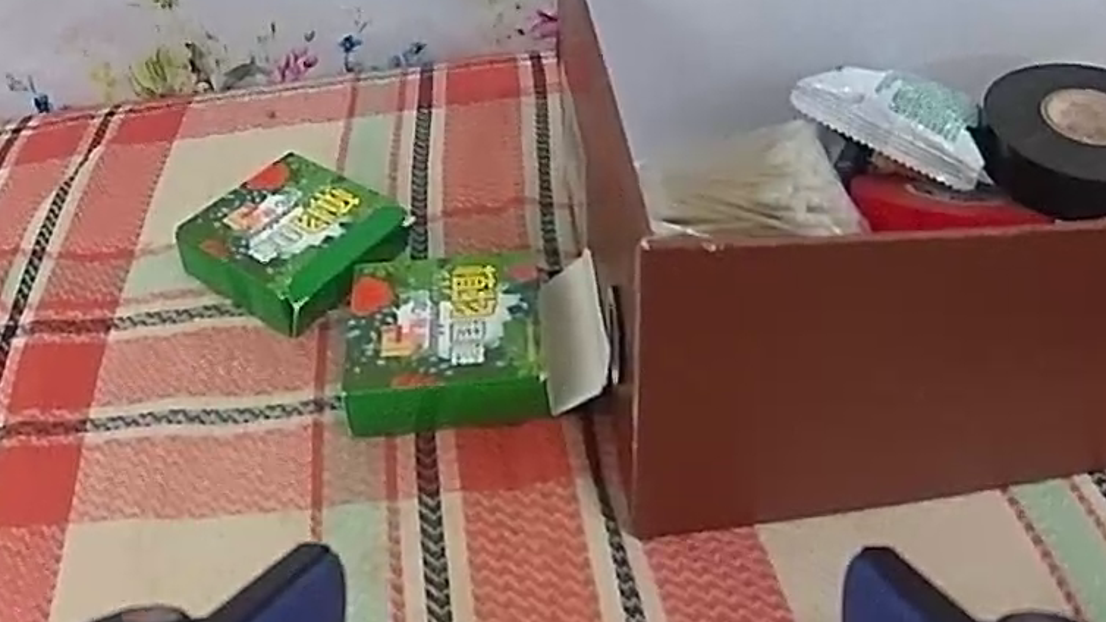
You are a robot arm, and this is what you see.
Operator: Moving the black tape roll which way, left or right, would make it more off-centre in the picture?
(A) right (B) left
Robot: (A) right
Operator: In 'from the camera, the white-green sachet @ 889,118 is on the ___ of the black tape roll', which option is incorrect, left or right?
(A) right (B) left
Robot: (A) right
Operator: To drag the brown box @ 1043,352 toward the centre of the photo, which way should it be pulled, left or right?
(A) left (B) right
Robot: (A) left
